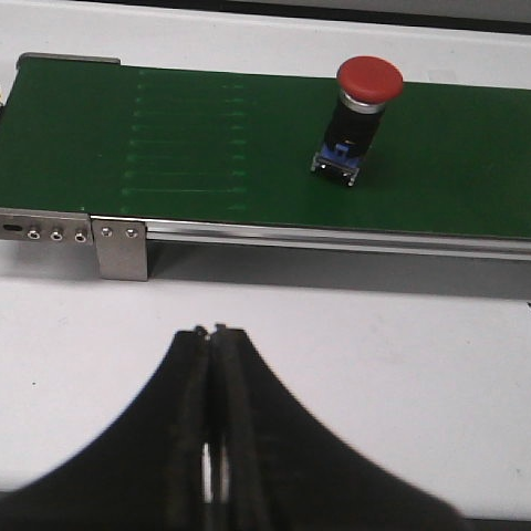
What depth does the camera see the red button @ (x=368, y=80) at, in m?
Somewhere near 0.309 m.
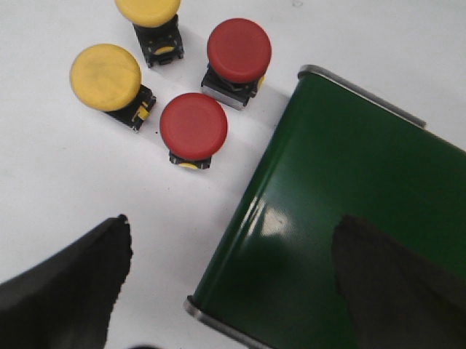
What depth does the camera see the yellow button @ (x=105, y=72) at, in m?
Somewhere near 0.197 m.
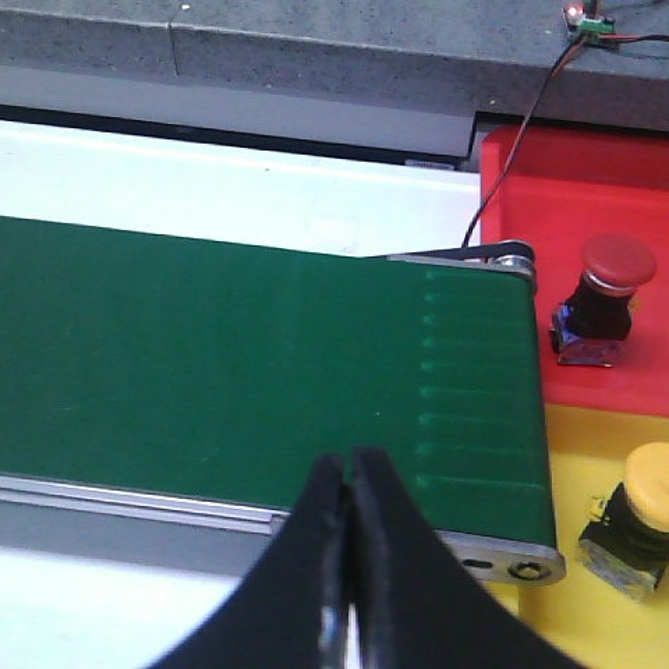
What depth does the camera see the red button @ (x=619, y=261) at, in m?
Somewhere near 0.358 m.
